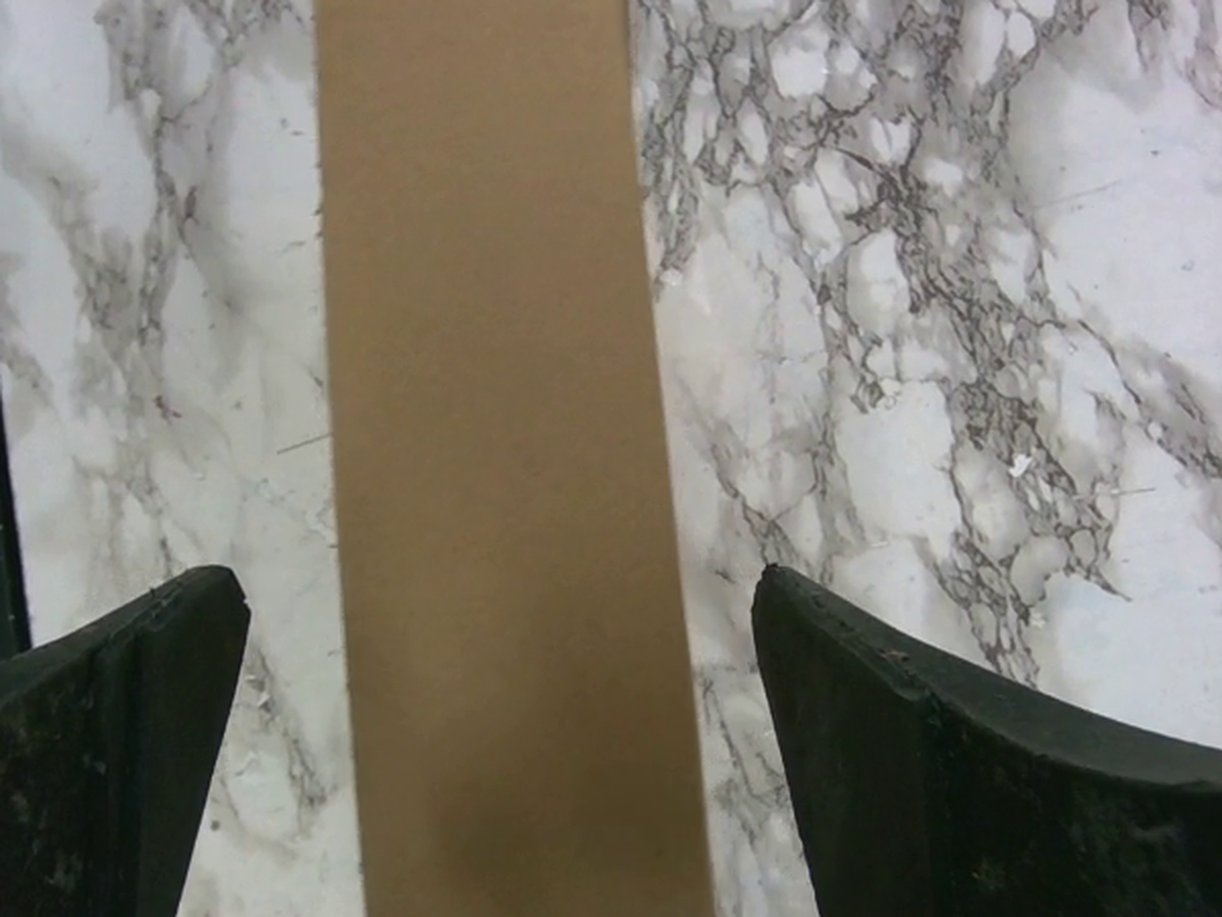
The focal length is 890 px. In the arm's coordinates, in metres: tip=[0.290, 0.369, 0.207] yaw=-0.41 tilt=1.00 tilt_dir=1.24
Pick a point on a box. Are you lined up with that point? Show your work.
Box: pixel (514, 490)
Spot straight below the gripper: (501, 584)
Error right in the picture ≈ 0.003 m
Error up in the picture ≈ 0.016 m
Picture right, in the arm's axes = (cos(yaw), sin(yaw)) = (cos(-0.41), sin(-0.41)) = (0.917, -0.399)
Picture up, in the arm's axes = (-sin(yaw), cos(yaw)) = (0.399, 0.917)
Move = error right × picture right + error up × picture up = 0.003 × (0.917, -0.399) + 0.016 × (0.399, 0.917) = (0.009, 0.013) m
Target = tip + move = (0.290, 0.369) + (0.009, 0.013) = (0.299, 0.382) m
Length of the move = √(0.009² + 0.013²) = 0.016 m
Lined up (within 0.02 m)? 0.016 < 0.02, so yes
